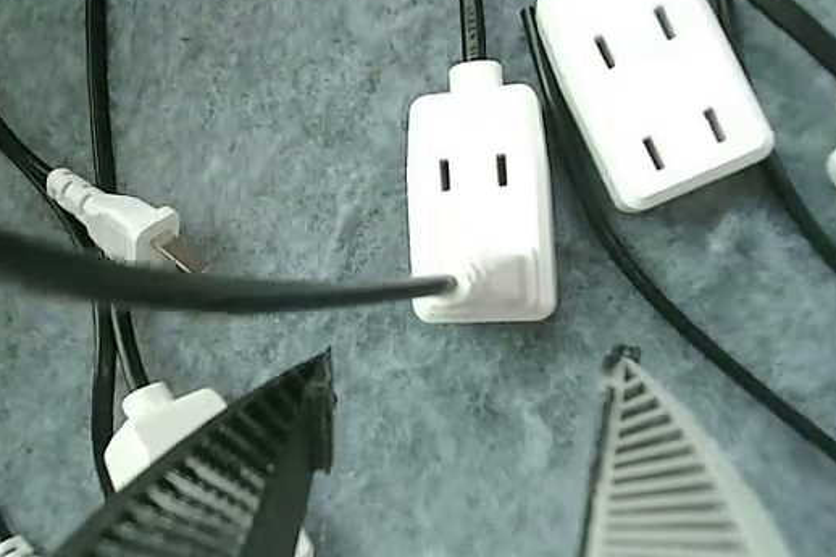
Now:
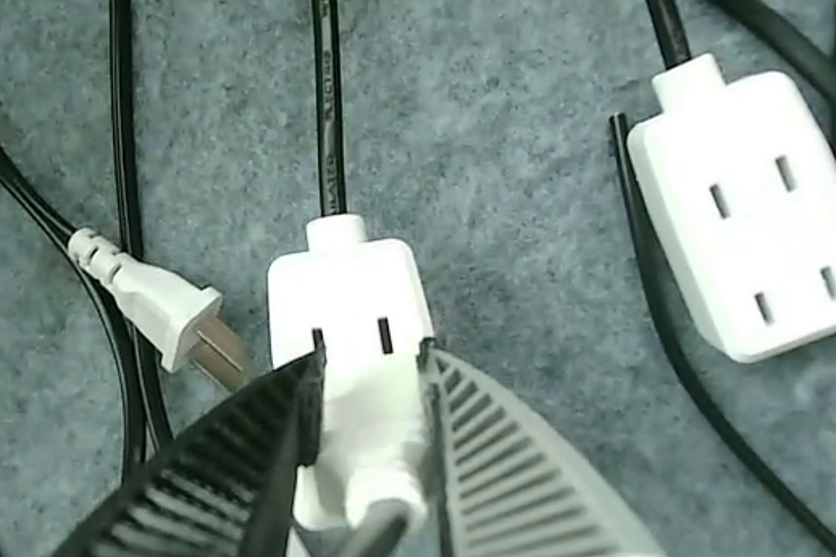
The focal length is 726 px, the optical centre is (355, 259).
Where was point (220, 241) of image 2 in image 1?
[183, 176]
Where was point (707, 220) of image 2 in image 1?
[594, 70]
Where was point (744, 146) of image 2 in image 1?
[620, 2]
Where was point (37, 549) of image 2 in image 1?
[25, 491]
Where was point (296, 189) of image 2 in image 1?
[247, 120]
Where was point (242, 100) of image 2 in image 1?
[199, 48]
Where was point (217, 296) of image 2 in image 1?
[172, 213]
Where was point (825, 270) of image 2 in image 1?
[708, 111]
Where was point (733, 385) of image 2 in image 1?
[659, 255]
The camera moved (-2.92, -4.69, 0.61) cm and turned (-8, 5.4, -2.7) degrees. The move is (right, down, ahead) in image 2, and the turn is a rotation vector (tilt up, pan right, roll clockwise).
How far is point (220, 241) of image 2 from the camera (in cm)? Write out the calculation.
In image 1: (183, 176)
Lens distortion: small
Corrected for the turn = (183, 176) rotated by (8, -5.4, 2.7) degrees = (110, 57)
Parallax in y = 57 - 241 = -184 px
Pixels from centre = 57 - 259 = -202 px
Depth = (focal length * move down - pixels from centre * move ahead) / parallax = (726 * (-4.69) - (-202) * 0.61) / (-184) = (-3404.94 - (-123.22)) / (-184) = -3281.72 / (-184) = 17.8 cm
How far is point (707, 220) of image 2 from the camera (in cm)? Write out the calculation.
In image 1: (594, 70)
Lens distortion: small
Corrected for the turn = (594, 70) rotated by (8, -5.4, 2.7) degrees = (540, -26)
Parallax in y = -26 - 220 = -246 px
Pixels from centre = -26 - 259 = -285 px
Depth = (focal length * move down - pixels from centre * move ahead) / parallax = (726 * (-4.69) - (-285) * 0.61) / (-246) = (-3404.94 - (-173.85)) / (-246) = -3231.09 / (-246) = 13.1 cm
